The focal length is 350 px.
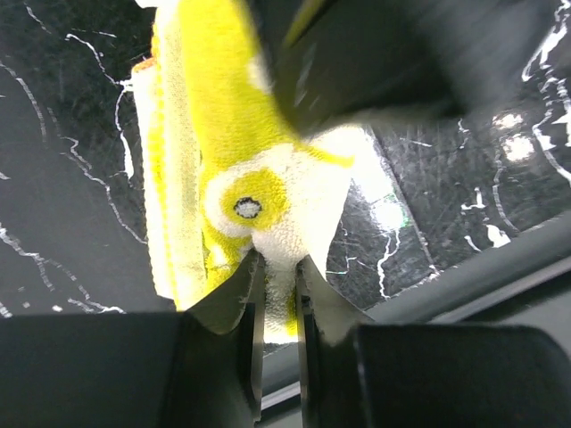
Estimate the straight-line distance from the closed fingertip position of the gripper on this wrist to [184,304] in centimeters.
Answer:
4.6

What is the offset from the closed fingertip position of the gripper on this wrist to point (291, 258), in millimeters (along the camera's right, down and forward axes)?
(4, -4, -22)

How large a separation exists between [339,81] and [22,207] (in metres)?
0.158

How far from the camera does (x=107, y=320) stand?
0.034 m

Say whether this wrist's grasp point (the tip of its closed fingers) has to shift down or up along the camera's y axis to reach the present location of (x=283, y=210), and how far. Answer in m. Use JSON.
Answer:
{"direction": "up", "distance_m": 0.021}

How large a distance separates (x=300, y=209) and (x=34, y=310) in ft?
0.508

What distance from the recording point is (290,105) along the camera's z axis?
10.0cm

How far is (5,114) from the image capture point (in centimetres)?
14.4

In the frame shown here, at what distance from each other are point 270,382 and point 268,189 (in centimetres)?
13.3

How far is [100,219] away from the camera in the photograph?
6.34 inches

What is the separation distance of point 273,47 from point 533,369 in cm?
8.5

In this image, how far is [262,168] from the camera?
0.375 feet

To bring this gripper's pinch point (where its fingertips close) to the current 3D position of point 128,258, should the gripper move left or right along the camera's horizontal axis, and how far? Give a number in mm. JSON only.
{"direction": "left", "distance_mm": 75}

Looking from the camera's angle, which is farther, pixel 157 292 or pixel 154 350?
pixel 157 292

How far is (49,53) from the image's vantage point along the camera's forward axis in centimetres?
13.6

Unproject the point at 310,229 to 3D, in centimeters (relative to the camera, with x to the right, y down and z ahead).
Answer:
(0.8, 0.4, 12.6)

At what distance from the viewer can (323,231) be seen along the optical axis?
13.0 cm

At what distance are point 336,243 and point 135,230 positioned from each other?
0.314ft

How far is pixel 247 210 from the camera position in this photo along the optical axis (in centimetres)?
12.1

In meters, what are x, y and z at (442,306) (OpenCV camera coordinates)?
(0.083, 0.048, 0.185)

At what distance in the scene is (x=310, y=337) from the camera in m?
0.079

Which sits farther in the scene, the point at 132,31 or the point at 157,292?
the point at 157,292

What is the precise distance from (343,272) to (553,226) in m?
0.105

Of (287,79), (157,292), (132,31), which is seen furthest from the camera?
(157,292)

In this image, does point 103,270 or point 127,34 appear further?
point 103,270

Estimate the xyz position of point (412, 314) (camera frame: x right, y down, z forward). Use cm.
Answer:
(6.7, 5.2, 18.6)

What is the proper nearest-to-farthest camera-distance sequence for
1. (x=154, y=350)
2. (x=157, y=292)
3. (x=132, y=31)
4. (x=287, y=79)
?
(x=154, y=350) < (x=287, y=79) < (x=132, y=31) < (x=157, y=292)
